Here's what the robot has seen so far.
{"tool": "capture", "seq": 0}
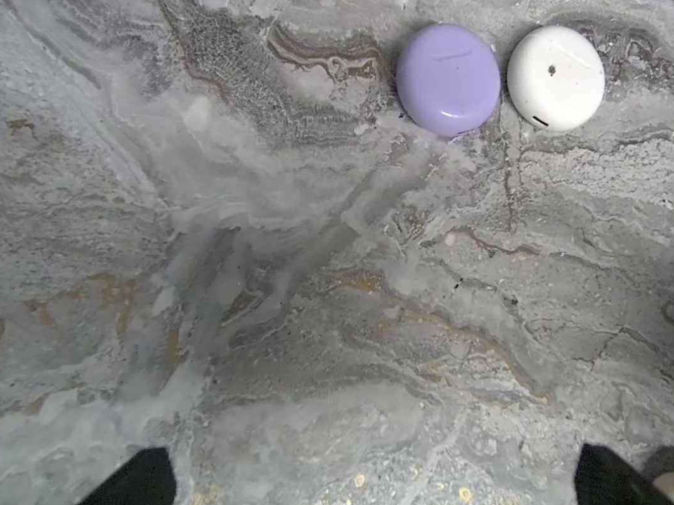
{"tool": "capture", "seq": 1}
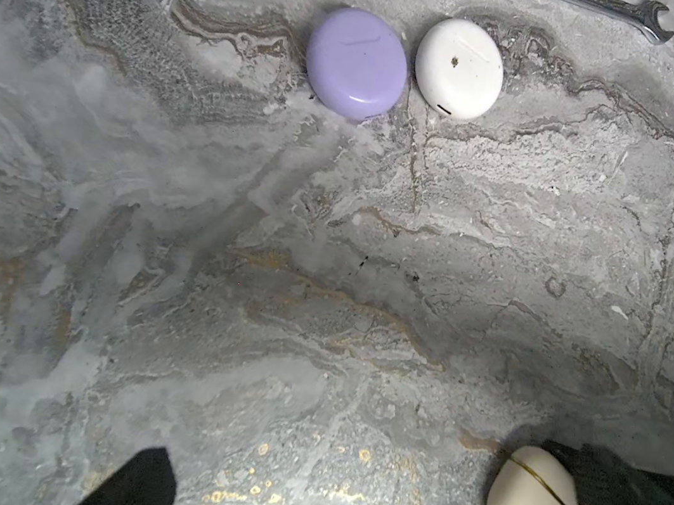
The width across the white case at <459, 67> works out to 48 millimeters.
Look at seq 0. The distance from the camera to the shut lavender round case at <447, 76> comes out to 192 millimeters.
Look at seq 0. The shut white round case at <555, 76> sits 204 millimeters from the camera.
